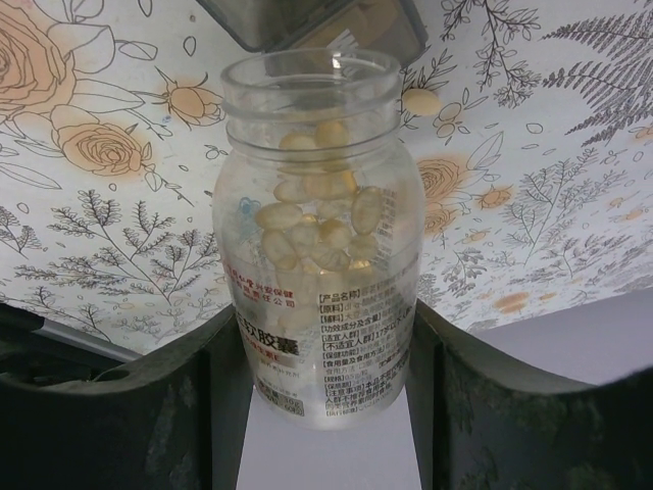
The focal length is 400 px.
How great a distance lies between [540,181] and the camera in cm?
22.6

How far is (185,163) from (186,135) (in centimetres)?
1.5

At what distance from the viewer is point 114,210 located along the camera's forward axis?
17.2 cm

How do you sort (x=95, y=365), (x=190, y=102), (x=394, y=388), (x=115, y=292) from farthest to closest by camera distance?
(x=95, y=365), (x=115, y=292), (x=190, y=102), (x=394, y=388)

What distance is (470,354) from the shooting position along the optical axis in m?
0.085

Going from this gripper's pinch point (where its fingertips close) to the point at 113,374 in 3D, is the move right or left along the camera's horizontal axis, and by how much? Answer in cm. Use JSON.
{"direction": "left", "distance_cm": 4.0}

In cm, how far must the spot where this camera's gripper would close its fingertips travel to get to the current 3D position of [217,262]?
10.3

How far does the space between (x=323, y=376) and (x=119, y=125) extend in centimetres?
10.8

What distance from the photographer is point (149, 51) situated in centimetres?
11.5

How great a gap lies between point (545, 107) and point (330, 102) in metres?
0.144

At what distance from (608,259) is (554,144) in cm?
24.7

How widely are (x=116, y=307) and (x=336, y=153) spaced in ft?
0.765

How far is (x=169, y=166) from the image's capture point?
0.157m

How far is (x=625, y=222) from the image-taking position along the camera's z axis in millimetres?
306

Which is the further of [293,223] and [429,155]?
[429,155]

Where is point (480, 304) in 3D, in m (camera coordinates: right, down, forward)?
(0.157, 0.058, 0.420)

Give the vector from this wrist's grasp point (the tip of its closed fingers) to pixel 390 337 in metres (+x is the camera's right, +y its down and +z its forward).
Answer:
(0.016, 0.002, -0.054)

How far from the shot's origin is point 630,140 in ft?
0.685

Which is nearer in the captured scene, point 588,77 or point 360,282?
point 360,282

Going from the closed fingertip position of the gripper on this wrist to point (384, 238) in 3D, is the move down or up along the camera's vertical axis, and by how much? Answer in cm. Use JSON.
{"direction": "up", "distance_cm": 2.2}

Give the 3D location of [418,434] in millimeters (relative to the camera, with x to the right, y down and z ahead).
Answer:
(25, 52, 112)

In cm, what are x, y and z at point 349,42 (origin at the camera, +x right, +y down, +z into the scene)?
(0.5, -5.9, 11.3)

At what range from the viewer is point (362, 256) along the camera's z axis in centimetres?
7.8

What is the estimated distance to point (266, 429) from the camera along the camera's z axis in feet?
1.861

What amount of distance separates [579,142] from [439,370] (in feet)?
0.563

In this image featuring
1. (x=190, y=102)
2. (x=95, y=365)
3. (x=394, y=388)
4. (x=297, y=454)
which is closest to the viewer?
(x=394, y=388)

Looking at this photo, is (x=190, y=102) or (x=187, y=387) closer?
(x=187, y=387)
